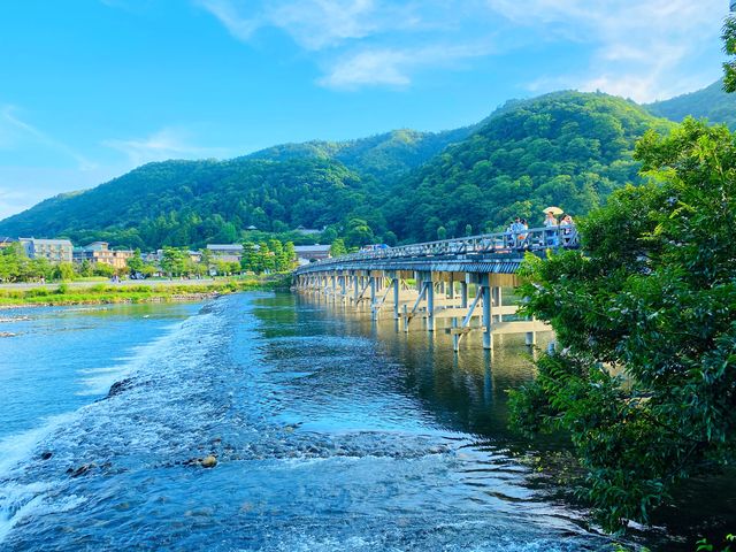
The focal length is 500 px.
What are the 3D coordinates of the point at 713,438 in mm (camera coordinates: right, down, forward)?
(2984, 1405, 4344)

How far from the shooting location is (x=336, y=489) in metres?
9.42

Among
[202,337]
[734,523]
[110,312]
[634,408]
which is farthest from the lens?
[110,312]

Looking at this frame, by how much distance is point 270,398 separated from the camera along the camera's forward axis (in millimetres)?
16250

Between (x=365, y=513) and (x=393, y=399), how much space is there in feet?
23.1

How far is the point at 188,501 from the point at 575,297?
770cm

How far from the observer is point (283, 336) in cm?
3014

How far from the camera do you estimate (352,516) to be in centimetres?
841

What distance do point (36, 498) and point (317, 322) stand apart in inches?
1035

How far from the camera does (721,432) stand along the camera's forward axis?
4.23 metres

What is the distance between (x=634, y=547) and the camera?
7.04 meters

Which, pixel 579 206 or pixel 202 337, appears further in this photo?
pixel 579 206

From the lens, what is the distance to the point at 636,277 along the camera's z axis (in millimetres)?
5824

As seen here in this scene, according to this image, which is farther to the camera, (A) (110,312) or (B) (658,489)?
(A) (110,312)

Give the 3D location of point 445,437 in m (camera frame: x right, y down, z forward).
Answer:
(1.85, 3.85, 11.99)

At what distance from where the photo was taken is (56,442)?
13.2 meters

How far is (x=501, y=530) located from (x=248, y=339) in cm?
2331

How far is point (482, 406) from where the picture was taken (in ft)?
47.1

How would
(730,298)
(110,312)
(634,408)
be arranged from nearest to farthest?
(730,298) → (634,408) → (110,312)

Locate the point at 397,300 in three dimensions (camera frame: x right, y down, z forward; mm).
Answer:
(1891, 1594, 32438)

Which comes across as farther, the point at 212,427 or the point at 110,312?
the point at 110,312

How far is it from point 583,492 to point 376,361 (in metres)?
15.4

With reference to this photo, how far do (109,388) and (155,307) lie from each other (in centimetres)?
4137
